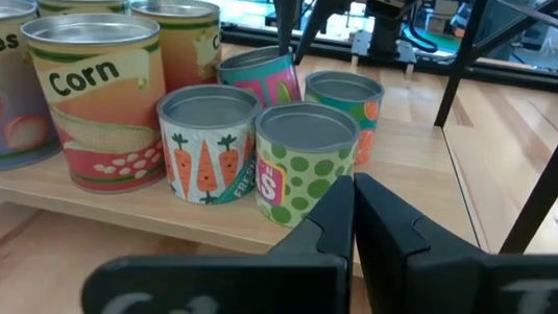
Question: Starting your eye at the green-dotted can near 307,130 in the image and moving it to the carrot can near 209,112, does your gaze move left or right?
Answer: Left

Question: If the carrot can near 209,112 drifted to the left in the image and the tall Corn can near 93,49 didn't move, would the two get closer horizontally?
Answer: Yes

Question: With y measured upward from the image's bottom edge, is the y of the tall Corn can near 93,49 greater than the y of the carrot can near 209,112?
Answer: Yes

Question: Poking the green-dotted can near 307,130 so it drifts toward the tall Corn can near 93,49: right or left side, as the camera sees it?
Answer: Right

